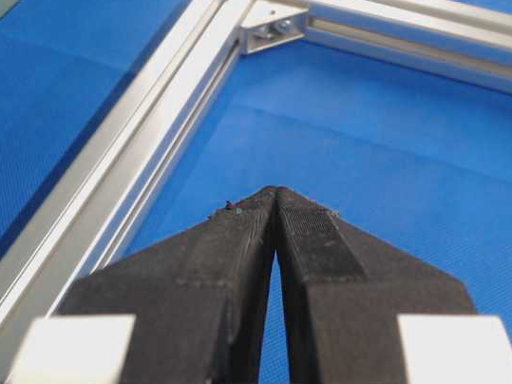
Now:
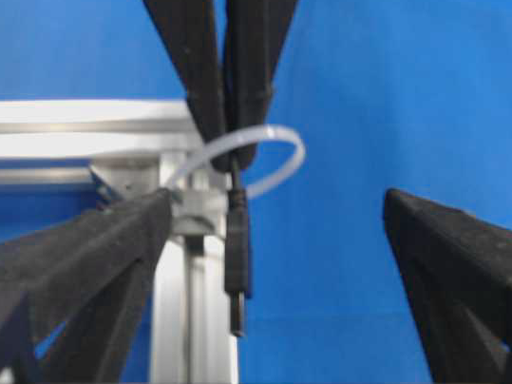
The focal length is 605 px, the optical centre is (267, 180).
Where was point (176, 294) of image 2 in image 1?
out of view
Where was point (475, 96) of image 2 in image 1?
out of view
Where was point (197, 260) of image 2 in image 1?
out of view
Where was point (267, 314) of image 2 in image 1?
out of view
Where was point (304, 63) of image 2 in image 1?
out of view
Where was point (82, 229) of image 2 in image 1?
on the gripper
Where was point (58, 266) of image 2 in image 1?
on the gripper
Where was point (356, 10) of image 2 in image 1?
out of view
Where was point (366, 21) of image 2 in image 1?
out of view
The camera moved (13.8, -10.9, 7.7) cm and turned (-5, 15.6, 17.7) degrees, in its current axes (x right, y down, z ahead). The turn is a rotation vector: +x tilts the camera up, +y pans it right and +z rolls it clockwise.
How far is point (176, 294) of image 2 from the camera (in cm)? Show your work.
Match in image 1: out of view, so can't triangulate
Depth by eye ≈ 22.1 cm
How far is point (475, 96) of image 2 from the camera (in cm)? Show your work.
Match in image 1: out of view, so can't triangulate
Depth by eye ≈ 32.2 cm
